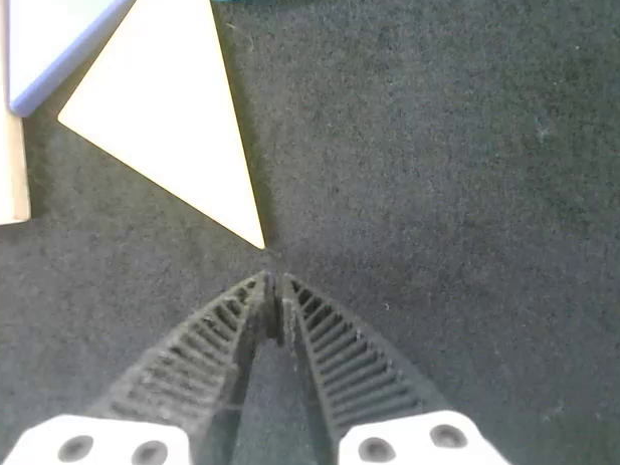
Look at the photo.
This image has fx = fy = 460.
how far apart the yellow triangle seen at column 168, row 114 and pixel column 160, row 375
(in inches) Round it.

approx 3 in

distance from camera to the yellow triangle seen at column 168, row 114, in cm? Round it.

It's about 14 cm away.

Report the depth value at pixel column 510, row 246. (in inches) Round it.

It's 6 in away.

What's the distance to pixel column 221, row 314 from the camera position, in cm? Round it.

Approximately 11 cm.

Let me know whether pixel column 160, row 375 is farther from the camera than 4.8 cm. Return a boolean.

True

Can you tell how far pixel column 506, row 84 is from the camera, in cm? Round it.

That's 14 cm.

